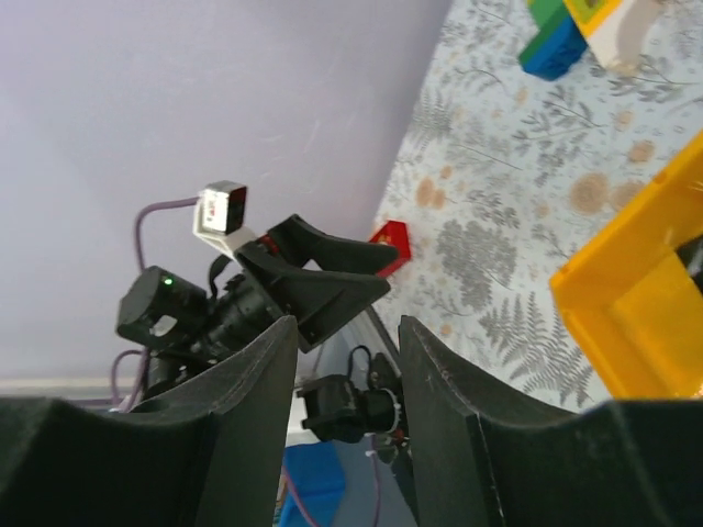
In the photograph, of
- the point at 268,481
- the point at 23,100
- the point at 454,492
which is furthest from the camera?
the point at 23,100

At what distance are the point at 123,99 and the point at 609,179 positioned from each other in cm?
61.8

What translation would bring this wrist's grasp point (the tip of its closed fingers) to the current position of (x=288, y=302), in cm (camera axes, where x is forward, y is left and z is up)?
(19.5, 4.9, -0.8)

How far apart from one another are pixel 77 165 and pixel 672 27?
724 mm

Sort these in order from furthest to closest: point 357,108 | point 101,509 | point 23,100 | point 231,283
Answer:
1. point 357,108
2. point 23,100
3. point 231,283
4. point 101,509

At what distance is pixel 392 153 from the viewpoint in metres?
0.776

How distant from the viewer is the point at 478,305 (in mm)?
522

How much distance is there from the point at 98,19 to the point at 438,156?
486 millimetres

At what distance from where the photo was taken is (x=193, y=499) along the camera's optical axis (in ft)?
0.200

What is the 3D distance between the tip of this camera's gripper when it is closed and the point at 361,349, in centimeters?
65.4

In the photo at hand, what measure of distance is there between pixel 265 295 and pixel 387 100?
50.8 centimetres

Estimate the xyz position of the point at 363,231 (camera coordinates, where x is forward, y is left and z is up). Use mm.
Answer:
(845, -21, 72)

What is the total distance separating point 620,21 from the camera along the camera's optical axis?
35.3 centimetres

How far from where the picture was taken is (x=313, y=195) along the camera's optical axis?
0.773 metres

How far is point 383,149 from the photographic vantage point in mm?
769

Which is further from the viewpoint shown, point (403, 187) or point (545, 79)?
point (403, 187)

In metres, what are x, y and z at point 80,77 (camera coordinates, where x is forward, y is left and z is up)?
(0.574, 0.366, 0.257)

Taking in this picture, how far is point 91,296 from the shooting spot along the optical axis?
0.745 m

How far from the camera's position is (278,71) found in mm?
649

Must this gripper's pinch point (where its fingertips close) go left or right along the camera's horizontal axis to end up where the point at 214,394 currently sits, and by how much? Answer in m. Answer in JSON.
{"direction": "left", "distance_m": 0.024}

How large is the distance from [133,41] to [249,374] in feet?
2.108

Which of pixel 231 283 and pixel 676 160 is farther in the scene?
pixel 231 283

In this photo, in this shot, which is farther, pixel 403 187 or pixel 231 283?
pixel 403 187

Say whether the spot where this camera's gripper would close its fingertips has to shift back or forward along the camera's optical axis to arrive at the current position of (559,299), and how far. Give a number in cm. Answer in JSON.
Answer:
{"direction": "forward", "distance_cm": 19.5}

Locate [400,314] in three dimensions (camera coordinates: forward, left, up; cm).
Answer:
(68.4, -7.6, -7.4)

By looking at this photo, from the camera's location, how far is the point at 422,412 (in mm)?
106

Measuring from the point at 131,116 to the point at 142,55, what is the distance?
86 mm
